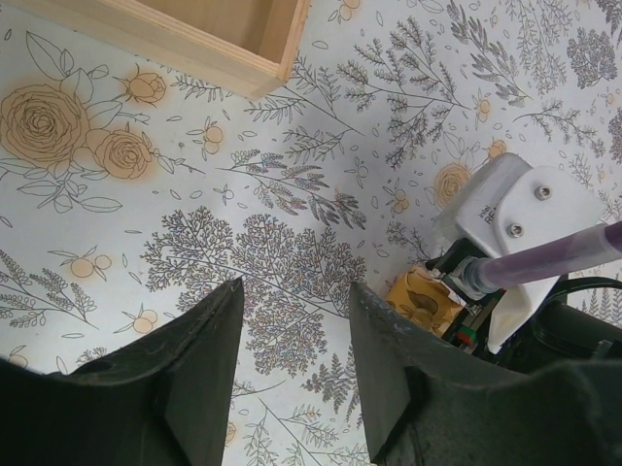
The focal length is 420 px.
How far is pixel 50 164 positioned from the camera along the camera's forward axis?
0.214 m

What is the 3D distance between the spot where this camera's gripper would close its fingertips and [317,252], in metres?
0.139

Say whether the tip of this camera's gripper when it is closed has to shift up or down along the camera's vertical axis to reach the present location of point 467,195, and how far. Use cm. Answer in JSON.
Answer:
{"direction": "up", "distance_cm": 3.5}

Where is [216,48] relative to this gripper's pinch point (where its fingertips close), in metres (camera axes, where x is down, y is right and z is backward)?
(-0.106, -0.037, -0.043)

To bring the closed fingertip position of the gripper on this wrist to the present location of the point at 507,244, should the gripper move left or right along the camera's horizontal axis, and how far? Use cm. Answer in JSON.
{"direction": "right", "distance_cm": 7.9}

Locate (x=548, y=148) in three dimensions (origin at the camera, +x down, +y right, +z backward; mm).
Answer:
(-76, 212, -377)

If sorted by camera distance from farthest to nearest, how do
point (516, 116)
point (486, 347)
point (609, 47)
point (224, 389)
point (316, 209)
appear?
point (609, 47) > point (516, 116) > point (316, 209) > point (486, 347) > point (224, 389)

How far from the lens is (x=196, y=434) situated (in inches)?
3.37

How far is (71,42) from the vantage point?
0.212 meters

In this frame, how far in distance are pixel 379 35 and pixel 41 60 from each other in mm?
207

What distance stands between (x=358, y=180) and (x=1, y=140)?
8.25 inches

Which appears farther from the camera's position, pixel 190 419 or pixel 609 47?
pixel 609 47

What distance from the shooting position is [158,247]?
0.242m

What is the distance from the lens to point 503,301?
182 millimetres

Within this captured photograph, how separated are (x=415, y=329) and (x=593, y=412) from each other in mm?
68

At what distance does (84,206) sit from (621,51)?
48.6 centimetres

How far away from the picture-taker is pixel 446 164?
12.91 inches

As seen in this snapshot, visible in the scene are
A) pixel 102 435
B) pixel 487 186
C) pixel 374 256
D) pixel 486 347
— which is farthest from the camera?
pixel 374 256

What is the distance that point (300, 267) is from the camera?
283 millimetres

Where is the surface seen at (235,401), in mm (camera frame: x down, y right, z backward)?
(112, -50, -274)

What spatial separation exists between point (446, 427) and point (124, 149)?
0.224 m

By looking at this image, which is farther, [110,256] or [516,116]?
[516,116]

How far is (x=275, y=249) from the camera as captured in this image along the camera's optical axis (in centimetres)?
27.4

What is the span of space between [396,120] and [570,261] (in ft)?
0.613

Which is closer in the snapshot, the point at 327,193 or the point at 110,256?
the point at 110,256

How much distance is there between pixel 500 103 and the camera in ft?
1.133

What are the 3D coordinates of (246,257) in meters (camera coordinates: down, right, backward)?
(0.016, -0.041, -0.266)
